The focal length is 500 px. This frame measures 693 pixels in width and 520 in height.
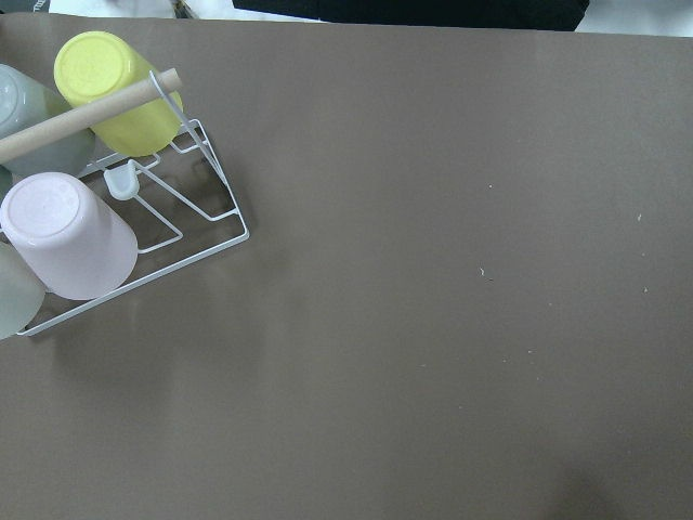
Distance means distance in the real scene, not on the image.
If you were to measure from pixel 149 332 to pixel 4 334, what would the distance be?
0.387 ft

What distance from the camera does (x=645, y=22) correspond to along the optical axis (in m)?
0.651

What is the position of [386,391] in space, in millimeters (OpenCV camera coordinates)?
(35, 117, 456)

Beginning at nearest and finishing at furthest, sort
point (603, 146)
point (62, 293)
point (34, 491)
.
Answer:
1. point (62, 293)
2. point (34, 491)
3. point (603, 146)

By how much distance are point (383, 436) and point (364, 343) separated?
0.271ft

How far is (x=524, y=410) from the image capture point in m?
0.453

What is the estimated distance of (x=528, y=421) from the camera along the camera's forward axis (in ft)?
1.478

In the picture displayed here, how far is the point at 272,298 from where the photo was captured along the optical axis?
473 mm

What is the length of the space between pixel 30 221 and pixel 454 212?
1.151 ft

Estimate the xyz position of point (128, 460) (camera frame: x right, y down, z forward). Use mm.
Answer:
(-193, 175, 443)

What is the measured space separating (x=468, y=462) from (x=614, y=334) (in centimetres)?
18.0

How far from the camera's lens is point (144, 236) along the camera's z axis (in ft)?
1.587

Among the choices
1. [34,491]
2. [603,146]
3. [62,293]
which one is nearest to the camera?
[62,293]

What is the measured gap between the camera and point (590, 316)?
1.541 feet

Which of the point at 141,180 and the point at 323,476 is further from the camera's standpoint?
the point at 141,180

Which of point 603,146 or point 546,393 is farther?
point 603,146

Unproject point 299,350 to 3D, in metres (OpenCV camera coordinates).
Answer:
(-0.044, 0.081, 0.463)

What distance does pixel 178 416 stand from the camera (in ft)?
1.480

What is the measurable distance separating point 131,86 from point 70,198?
0.274 feet

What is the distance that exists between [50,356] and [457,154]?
43.1cm

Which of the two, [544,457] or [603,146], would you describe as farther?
[603,146]

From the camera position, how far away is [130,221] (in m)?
0.488

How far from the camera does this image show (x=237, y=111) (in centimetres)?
51.2
